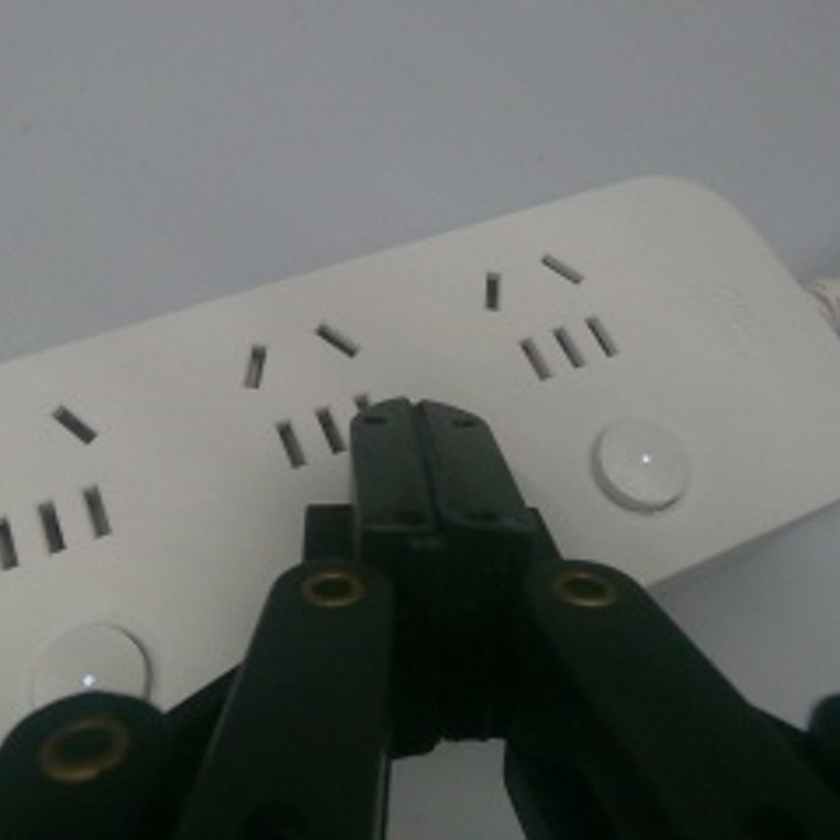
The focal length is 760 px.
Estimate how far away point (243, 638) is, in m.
0.100
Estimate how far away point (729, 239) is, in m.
0.135
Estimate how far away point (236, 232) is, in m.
0.168
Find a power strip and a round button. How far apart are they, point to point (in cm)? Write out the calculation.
Power strip: at (5, 540), depth ≈ 10.6 cm
Round button: at (642, 456), depth ≈ 11.4 cm
Difference across the image ≈ 9.3 cm
Depth difference = 11.4 - 10.6 = 0.8 cm
Straight-line distance = √(difference across the image² + depth difference²) = √(9.3² + 0.8²) = 9.3 cm
